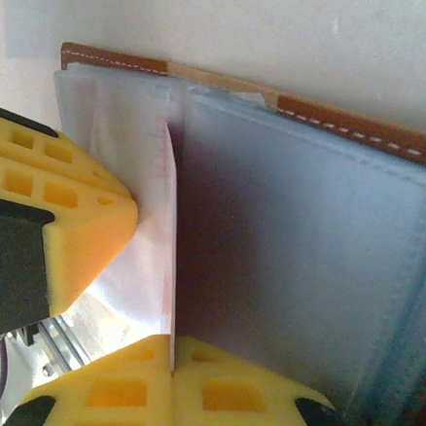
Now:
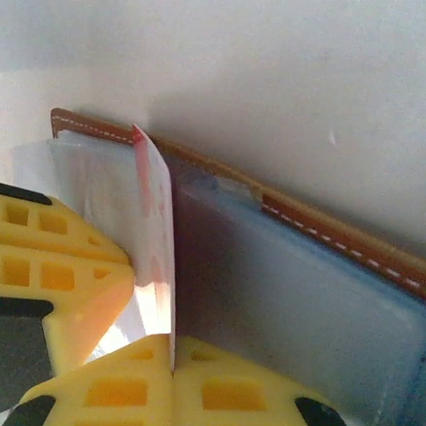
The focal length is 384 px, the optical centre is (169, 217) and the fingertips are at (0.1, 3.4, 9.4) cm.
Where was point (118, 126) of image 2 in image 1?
[125, 57]
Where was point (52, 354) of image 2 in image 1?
[50, 268]
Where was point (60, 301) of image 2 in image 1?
[62, 214]
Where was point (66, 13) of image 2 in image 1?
out of view
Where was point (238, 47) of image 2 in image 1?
out of view
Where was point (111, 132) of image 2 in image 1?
[120, 61]
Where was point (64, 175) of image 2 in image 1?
[71, 111]
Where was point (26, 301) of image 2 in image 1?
[28, 208]
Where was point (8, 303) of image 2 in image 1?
[8, 206]
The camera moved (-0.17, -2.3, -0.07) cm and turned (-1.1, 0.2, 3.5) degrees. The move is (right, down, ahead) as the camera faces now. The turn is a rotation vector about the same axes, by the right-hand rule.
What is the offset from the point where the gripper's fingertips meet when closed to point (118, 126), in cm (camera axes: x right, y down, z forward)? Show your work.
In image 1: (125, 57)
Lens distortion: small
Without the rotation = (125, 57) rotated by (1.1, -0.2, -3.5) degrees = (113, 51)
Shift in y = 51 - 126 = -75 px
Pixels from centre = 51 - 217 = -166 px
Depth = (focal length · move down - pixels from centre · move ahead) / shift = (384 · (-2.3) - (-166) · (-0.07)) / (-75) = (-883.2 - 11.62) / (-75) = -894.82 / (-75) = 11.9 cm
Right of the camera = (x - centre x) · depth / focal length = (118 - 169) · 11.9 / 384 = -1.6 cm
Down from the camera = (y - centre y) · depth / focal length = (126 - 217) · 11.9 / 384 = -2.8 cm
From the fingertips = (right, down, depth) - fingertips = (-1.6, -2.8, 11.9) - (0.1, 3.4, 9.4) = (-1.7, -6.2, 2.5) cm
Would the fingertips close on that exact spot? no
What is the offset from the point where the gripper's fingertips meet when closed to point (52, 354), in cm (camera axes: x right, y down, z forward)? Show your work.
In image 1: (50, 268)
Lens distortion: small
Without the rotation = (50, 268) rotated by (1.1, -0.2, -3.5) degrees = (52, 268)
Shift in y = 268 - 354 = -86 px
Pixels from centre = 268 - 217 = 51 px
Depth = (focal length · move down - pixels from centre · move ahead) / shift = (384 · (-2.3) - 51 · (-0.07)) / (-86) = (-883.2 - (-3.57)) / (-86) = -879.63 / (-86) = 10.2 cm
Right of the camera = (x - centre x) · depth / focal length = (52 - 169) · 10.2 / 384 = -3.1 cm
Down from the camera = (y - centre y) · depth / focal length = (354 - 217) · 10.2 / 384 = 3.6 cm
From the fingertips = (right, down, depth) - fingertips = (-3.1, 3.6, 10.2) - (0.1, 3.4, 9.4) = (-3.2, 0.2, 0.8) cm
Would the fingertips close on that exact spot? maybe
